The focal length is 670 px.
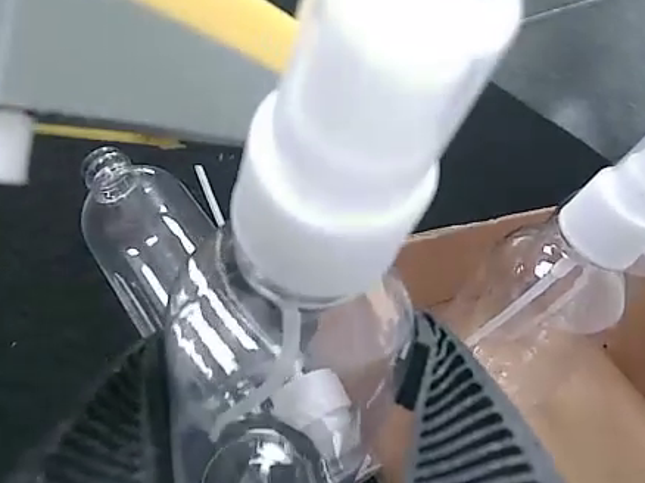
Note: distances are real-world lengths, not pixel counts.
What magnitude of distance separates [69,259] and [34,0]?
0.635 feet

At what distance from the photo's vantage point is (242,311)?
10.3 centimetres

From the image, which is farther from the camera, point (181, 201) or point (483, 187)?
point (483, 187)

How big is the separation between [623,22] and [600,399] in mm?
237

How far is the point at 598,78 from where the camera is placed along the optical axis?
43.1 cm

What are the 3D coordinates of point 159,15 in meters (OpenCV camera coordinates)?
(-0.018, -0.026, 0.075)

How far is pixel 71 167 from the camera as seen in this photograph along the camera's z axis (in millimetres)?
279

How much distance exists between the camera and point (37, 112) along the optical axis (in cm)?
7.2

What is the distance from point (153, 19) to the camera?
2.95 inches

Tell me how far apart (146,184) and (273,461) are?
0.14 metres

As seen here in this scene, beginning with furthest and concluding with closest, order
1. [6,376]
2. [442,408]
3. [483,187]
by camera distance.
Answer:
[483,187] > [6,376] > [442,408]

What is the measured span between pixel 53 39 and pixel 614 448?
10.45 inches

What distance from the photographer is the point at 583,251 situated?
18.3cm

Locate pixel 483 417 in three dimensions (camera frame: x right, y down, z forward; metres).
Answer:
(0.023, 0.026, 0.099)

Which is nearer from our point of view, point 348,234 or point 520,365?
point 348,234

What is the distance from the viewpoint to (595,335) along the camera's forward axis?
0.632 feet

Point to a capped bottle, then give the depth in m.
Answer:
[277,370], 0.106 m

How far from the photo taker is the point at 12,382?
209 mm
